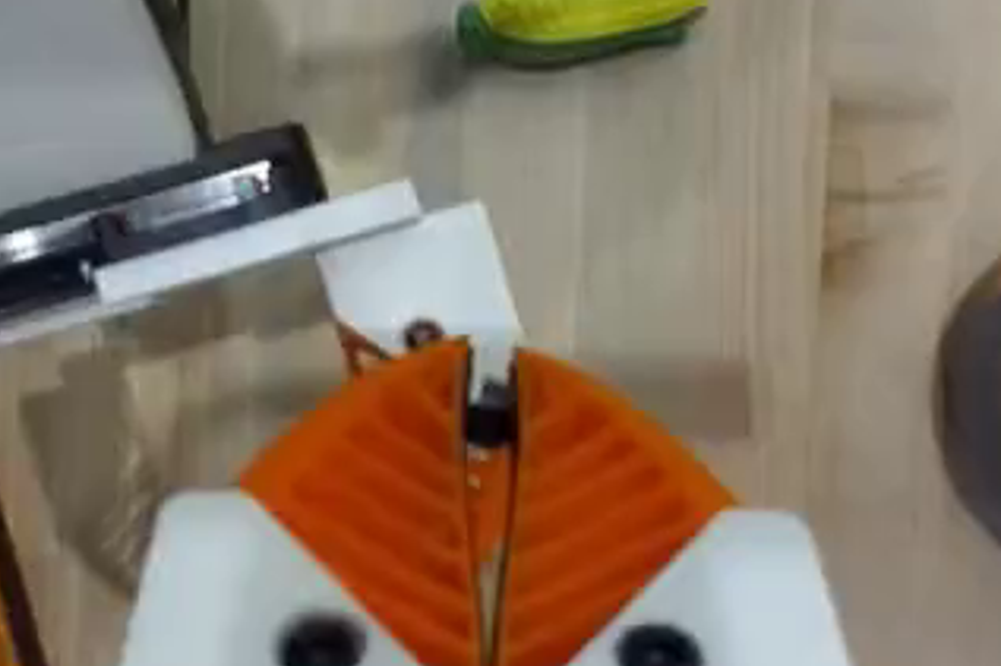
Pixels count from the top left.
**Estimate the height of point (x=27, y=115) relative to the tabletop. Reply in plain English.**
Its height is 21.9 cm.

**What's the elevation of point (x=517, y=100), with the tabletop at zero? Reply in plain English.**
It's 0.0 cm up.

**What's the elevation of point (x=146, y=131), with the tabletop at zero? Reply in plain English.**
Its height is 20.4 cm.

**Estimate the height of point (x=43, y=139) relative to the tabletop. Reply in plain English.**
It's 21.2 cm up.

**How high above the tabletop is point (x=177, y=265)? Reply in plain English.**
It's 19.1 cm up.

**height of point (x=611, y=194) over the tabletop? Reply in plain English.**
It's 0.0 cm up.

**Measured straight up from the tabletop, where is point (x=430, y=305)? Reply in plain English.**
Its height is 17.6 cm.

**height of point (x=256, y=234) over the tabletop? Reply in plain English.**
It's 19.1 cm up.

